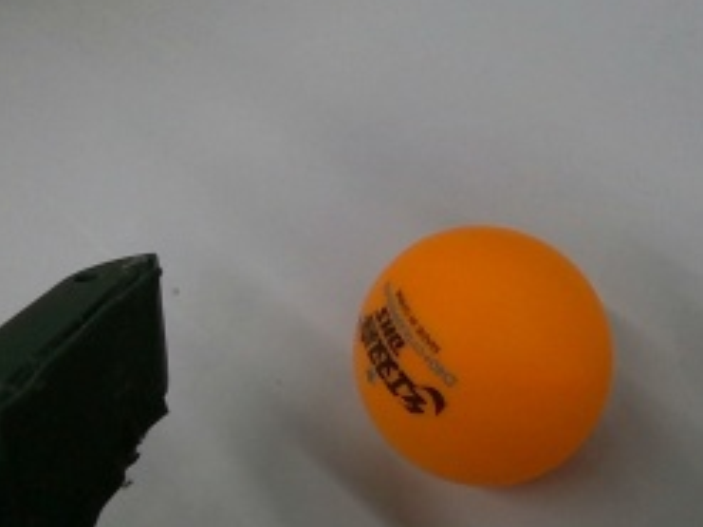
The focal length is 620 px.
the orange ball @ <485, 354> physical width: 38 mm
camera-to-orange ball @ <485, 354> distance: 82 mm
